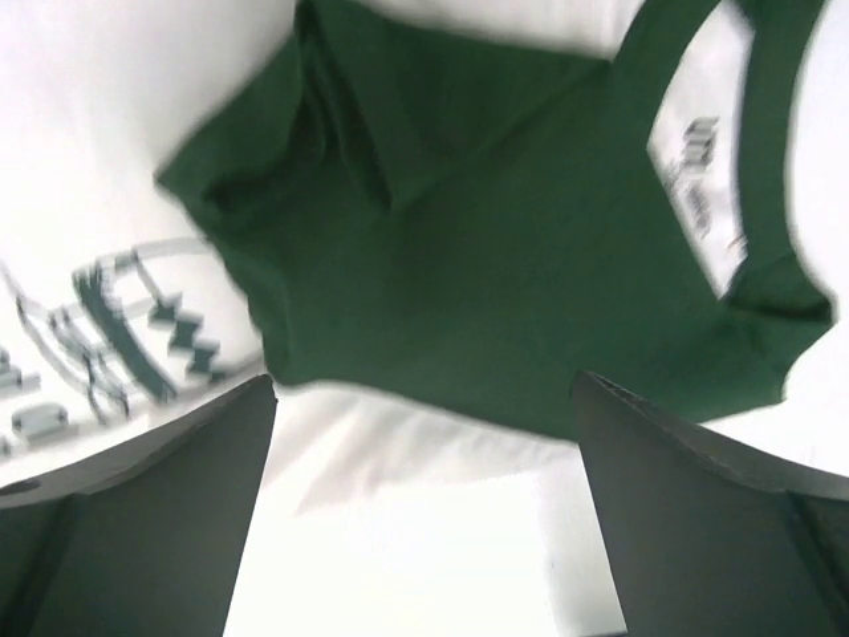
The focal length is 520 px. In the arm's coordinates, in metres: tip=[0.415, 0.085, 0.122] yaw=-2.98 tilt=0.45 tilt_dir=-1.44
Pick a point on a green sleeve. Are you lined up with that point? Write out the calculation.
Green sleeve: at (464, 264)
Going straight down, the gripper lands at: (420, 273)
Error right in the picture ≈ 0.021 m
Error up in the picture ≈ 0.004 m
Picture right, in the arm's axes = (cos(yaw), sin(yaw)) = (cos(-2.98), sin(-2.98)) = (-0.987, -0.161)
Picture up, in the arm's axes = (-sin(yaw), cos(yaw)) = (0.161, -0.987)
Move = error right × picture right + error up × picture up = 0.021 × (-0.987, -0.161) + 0.004 × (0.161, -0.987) = (-0.020, -0.007) m
Target = tip + move = (0.415, 0.085) + (-0.020, -0.007) = (0.395, 0.078) m
Length of the move = √((-0.020)² + (-0.007)²) = 0.021 m
Lined up (within 0.02 m)? 0.021 ≥ 0.02, so no
